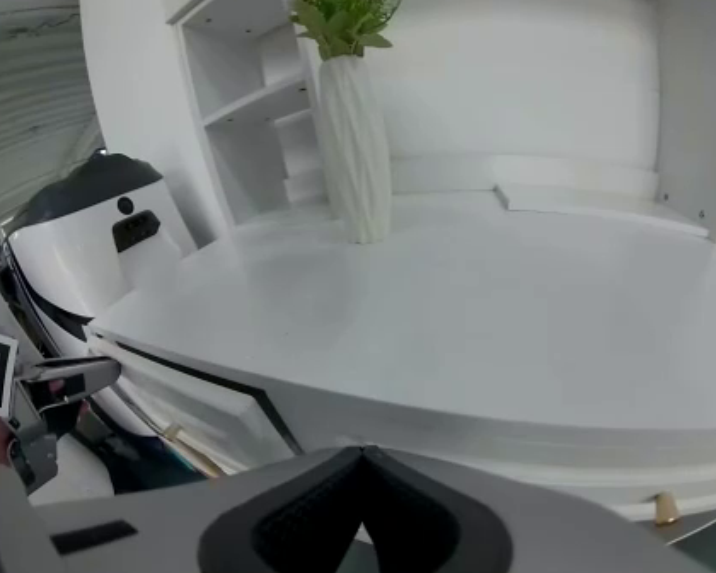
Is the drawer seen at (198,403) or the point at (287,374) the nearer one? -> the point at (287,374)
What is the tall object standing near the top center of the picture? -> A white vase with greenery
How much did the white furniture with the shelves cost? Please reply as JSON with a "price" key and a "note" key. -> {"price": null, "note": "The photo doesn't show what the furniture cost, so I can't tell."}
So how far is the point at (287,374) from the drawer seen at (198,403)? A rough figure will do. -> ~9 centimeters
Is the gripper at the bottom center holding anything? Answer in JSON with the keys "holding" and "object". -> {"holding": false, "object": null}
